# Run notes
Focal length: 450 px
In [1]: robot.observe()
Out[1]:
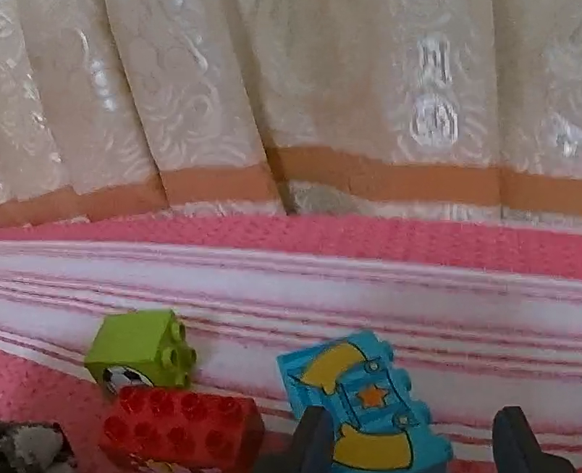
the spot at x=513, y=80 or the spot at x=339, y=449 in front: The spot at x=339, y=449.
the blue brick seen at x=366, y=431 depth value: 12.1 cm.
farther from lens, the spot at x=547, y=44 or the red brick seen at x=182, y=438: The spot at x=547, y=44.
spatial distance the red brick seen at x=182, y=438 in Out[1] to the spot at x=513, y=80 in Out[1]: 25.4 cm.
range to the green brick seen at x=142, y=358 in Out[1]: 17.3 cm.
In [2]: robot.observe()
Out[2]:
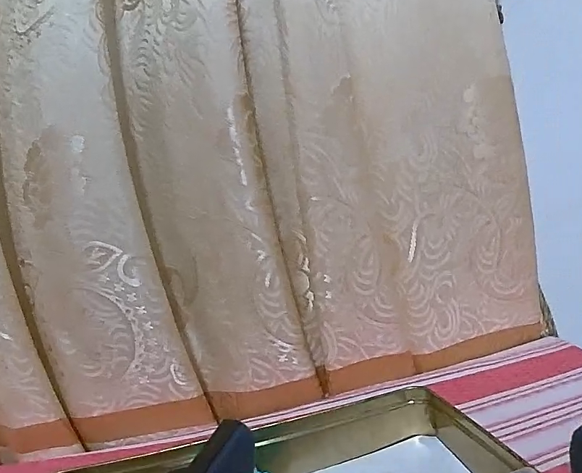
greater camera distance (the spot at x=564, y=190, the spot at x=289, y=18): The spot at x=564, y=190.
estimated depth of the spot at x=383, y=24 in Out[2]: 37.3 cm.
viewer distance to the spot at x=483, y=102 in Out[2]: 38.8 cm.
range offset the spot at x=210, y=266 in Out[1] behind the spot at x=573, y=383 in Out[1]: 12.5 cm.
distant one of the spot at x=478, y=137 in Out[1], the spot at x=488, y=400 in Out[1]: The spot at x=478, y=137 in Out[1].
